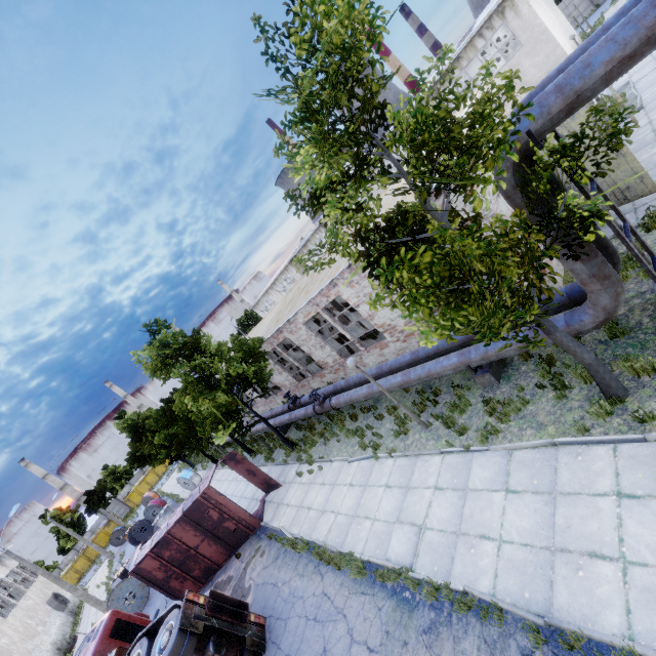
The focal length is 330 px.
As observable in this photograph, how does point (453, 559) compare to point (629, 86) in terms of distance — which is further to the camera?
point (629, 86)

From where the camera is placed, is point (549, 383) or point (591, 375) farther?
point (549, 383)

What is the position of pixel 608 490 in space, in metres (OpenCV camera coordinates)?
(4.82, 2.79, 5.64)

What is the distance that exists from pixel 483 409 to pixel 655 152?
1089 centimetres

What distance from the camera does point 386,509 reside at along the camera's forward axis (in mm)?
9453

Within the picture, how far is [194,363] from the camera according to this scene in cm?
1523

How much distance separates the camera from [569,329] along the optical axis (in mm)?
7277

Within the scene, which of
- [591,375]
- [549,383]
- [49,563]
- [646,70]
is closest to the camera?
[591,375]

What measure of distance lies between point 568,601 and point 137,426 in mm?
41504

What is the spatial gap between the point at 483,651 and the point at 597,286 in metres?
6.80

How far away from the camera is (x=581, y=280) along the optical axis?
6469 millimetres

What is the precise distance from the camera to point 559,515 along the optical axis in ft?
19.5

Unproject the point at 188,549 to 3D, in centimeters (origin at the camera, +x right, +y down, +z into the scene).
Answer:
(-629, 998, 1475)

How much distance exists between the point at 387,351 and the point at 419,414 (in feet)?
17.0

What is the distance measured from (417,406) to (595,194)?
7531 millimetres

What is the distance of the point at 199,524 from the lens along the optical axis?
14648 mm

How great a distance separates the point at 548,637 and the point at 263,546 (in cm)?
1130

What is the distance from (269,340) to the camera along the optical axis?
812 inches

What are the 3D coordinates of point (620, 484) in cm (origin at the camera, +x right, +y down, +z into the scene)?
(496, 265, 556)

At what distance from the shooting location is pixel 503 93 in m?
4.09

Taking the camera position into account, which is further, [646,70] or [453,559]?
[646,70]

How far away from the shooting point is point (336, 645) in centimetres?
770

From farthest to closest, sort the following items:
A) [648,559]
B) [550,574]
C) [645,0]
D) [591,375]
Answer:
1. [591,375]
2. [550,574]
3. [648,559]
4. [645,0]
